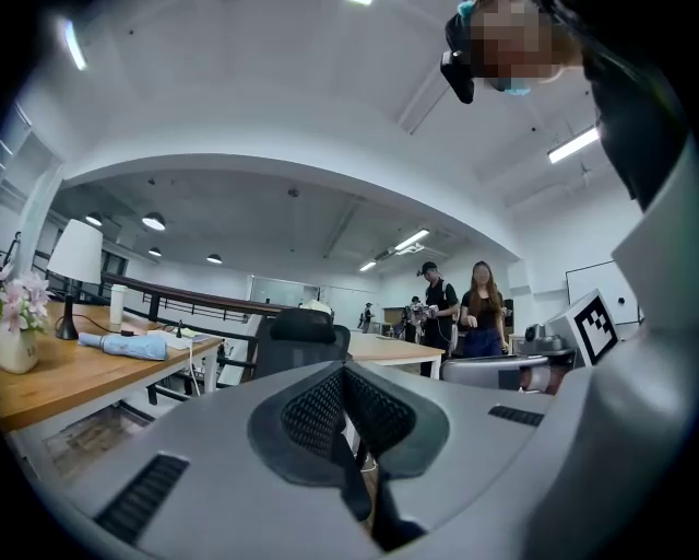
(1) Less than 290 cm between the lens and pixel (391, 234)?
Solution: no
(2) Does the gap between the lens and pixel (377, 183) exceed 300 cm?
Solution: no
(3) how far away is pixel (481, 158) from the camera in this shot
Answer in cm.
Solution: The camera is 187.1 cm from pixel (481, 158).
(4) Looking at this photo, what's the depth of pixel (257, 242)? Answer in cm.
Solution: 491.1 cm.
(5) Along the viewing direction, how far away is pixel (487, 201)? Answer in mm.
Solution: Depth: 2081 mm.
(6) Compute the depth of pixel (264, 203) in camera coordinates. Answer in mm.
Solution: Estimated at 3423 mm.
